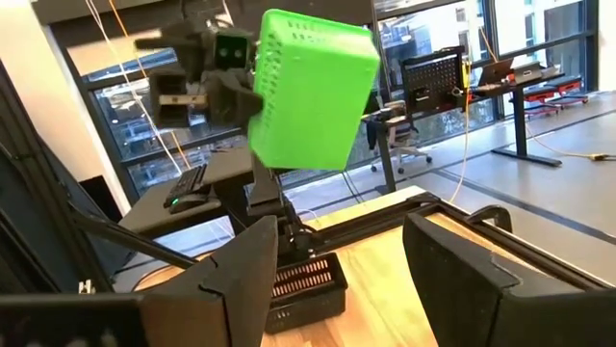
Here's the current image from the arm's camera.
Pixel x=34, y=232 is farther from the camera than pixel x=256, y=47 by 1.85 m.
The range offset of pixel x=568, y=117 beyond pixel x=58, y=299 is 3.83 m.
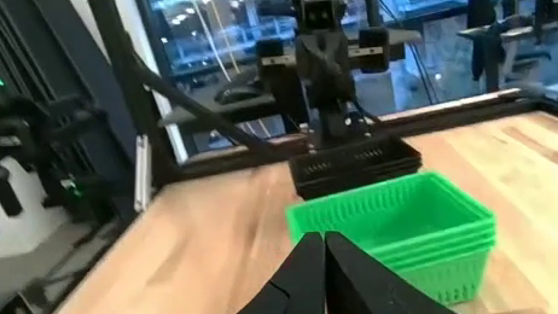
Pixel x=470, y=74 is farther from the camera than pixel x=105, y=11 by 2.79 m.
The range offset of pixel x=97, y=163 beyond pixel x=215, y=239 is 2.27 m.
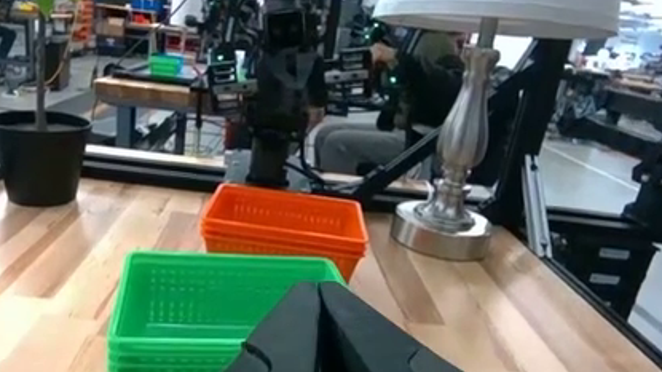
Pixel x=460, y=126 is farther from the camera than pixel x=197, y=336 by 0.29 m.
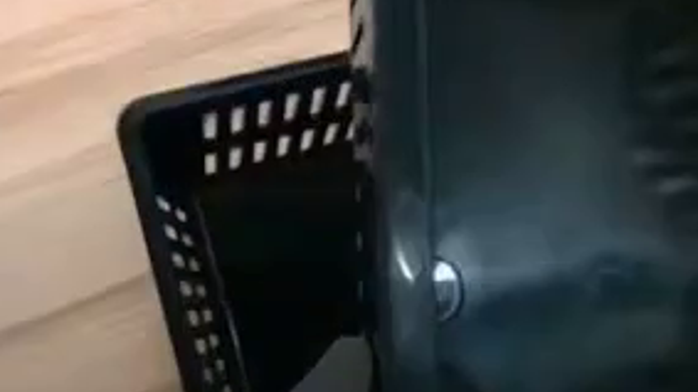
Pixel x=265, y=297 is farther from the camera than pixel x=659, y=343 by 0.05 m.
